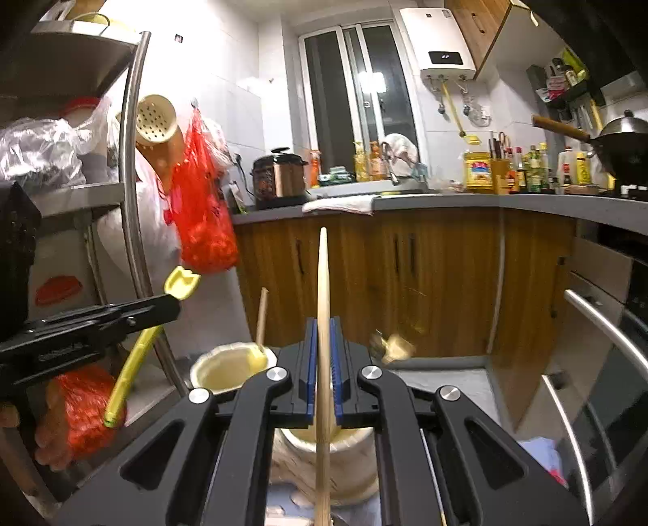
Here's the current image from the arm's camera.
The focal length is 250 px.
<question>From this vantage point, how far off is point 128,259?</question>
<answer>around 38 cm</answer>
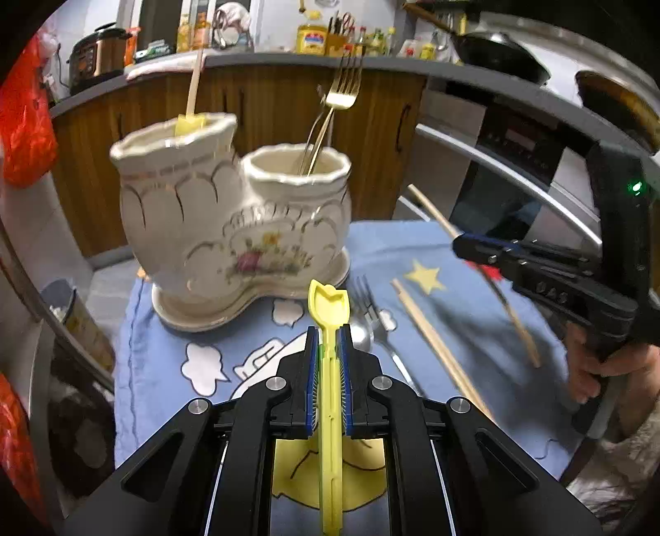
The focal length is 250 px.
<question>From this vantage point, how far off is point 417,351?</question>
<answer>around 20 cm</answer>
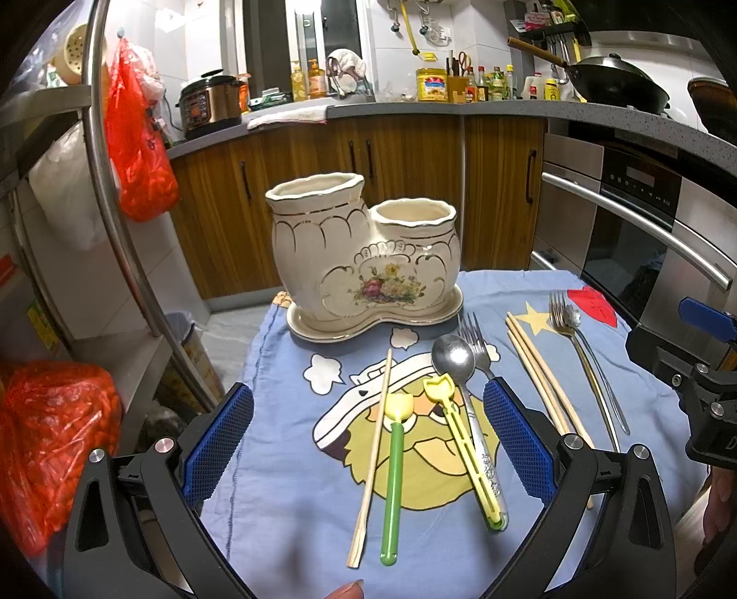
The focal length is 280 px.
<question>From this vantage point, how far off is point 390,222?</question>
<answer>around 23 cm</answer>
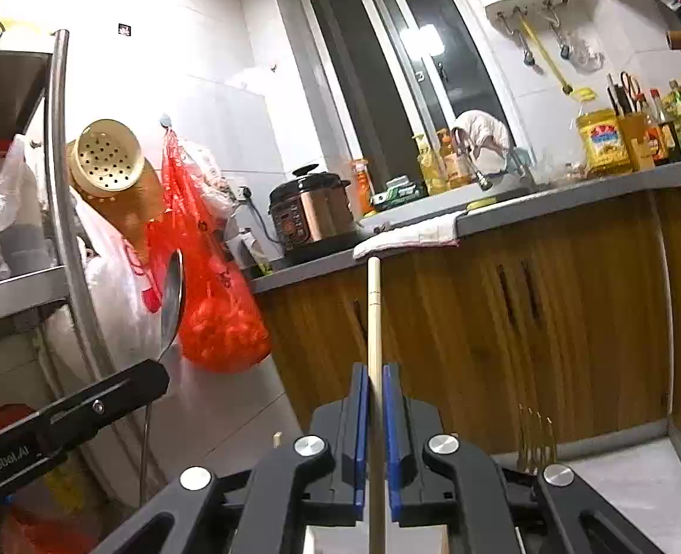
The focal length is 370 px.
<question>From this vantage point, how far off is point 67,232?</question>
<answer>around 38 cm</answer>
